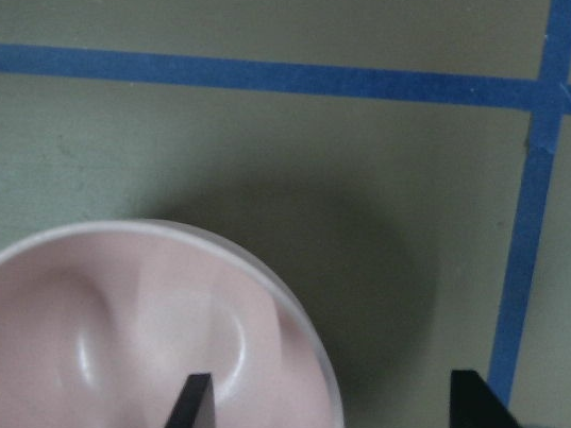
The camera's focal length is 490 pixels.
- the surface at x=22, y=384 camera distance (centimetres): 17.1
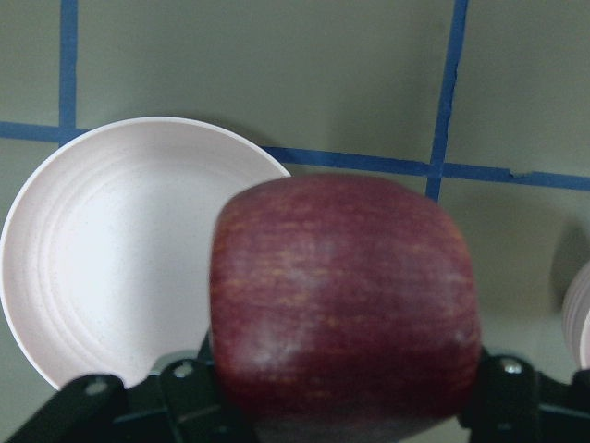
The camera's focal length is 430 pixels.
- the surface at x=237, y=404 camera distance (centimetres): 8.6
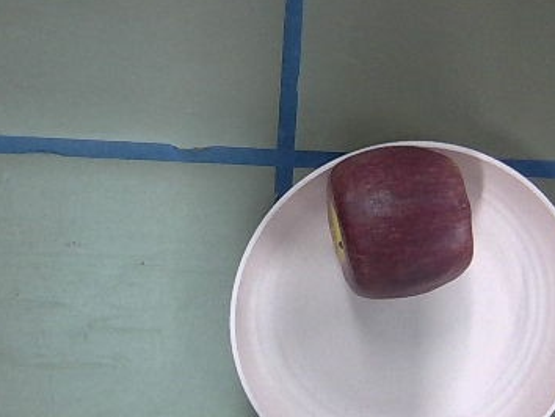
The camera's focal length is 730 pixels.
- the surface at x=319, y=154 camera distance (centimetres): 41.5
